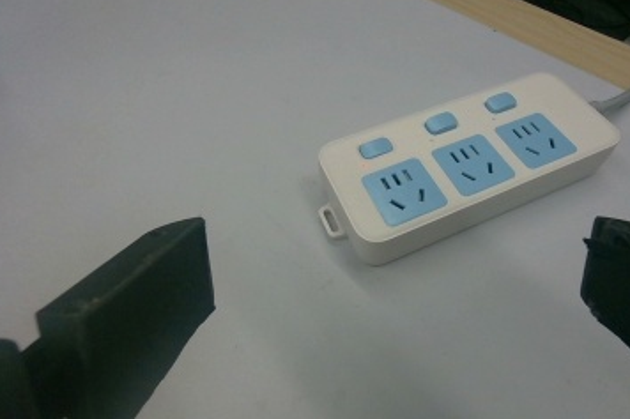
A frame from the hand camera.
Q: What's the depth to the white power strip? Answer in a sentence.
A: The white power strip lies at roughly 0.201m from the camera.
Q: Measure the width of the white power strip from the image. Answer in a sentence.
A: The span of the white power strip from edge to edge is 0.072m.
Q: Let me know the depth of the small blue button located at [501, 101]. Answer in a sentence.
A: From the lens, the small blue button located at [501, 101] is about 0.228m away.
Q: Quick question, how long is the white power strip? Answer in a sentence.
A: The actual length of the white power strip is close to 0.172m.
